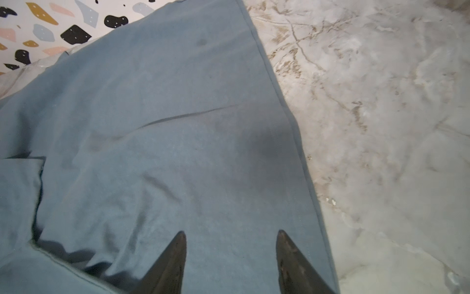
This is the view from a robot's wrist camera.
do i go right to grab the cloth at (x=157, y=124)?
no
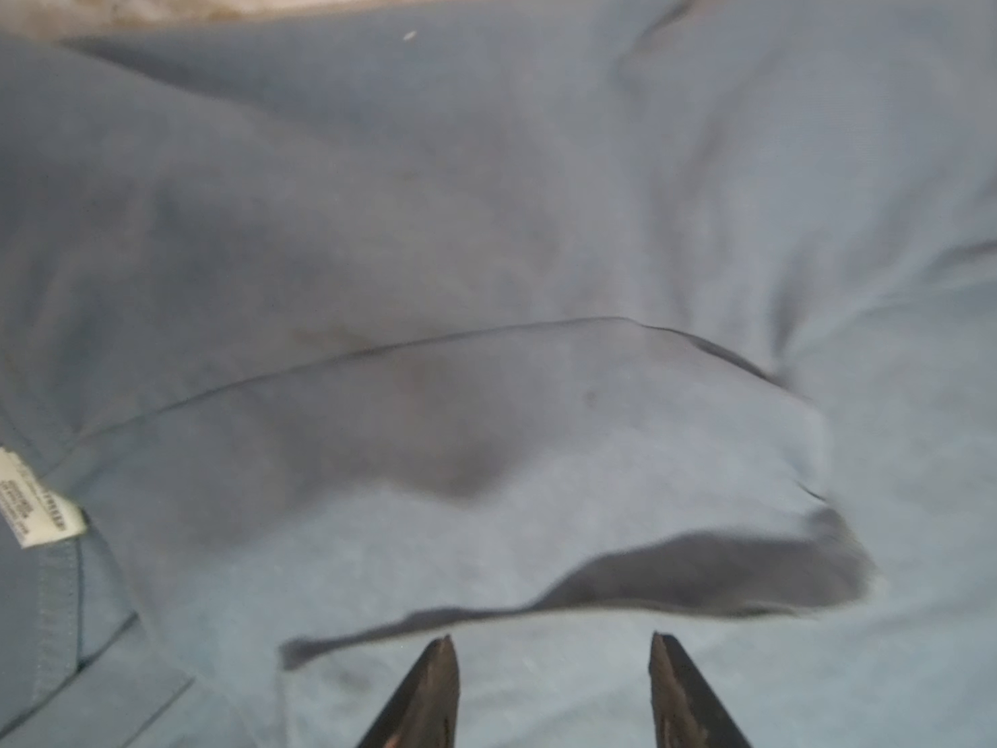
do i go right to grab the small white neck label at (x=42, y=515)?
no
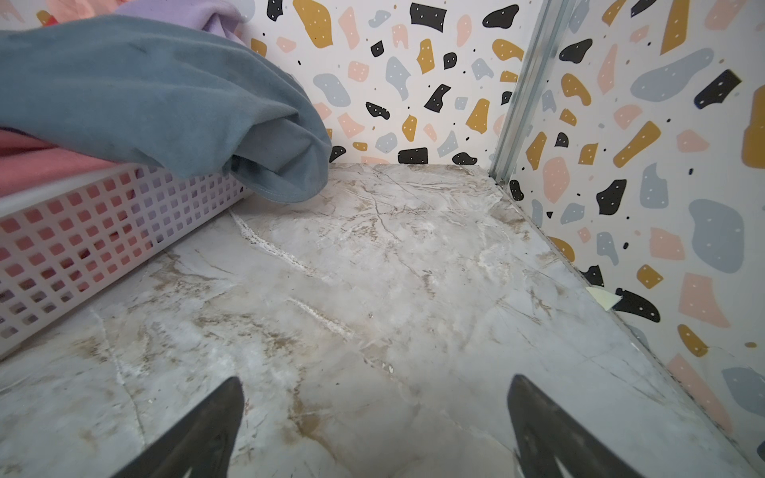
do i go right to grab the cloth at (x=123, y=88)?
no
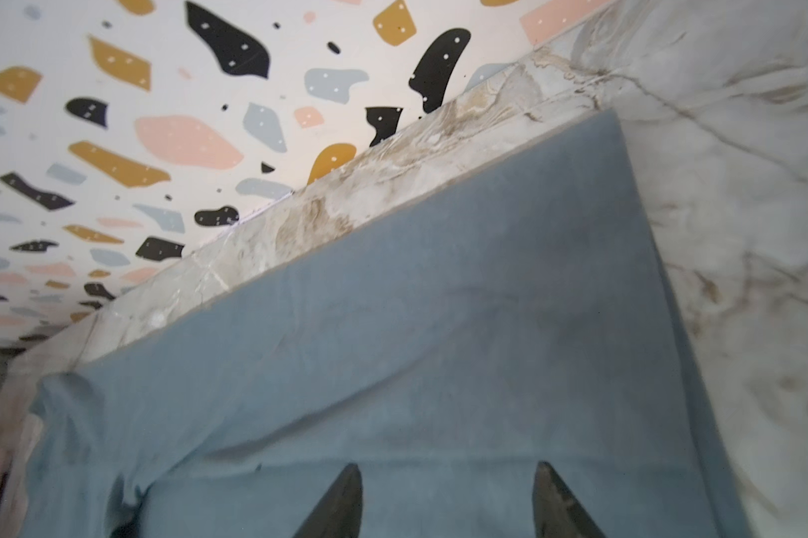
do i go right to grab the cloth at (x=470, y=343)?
yes
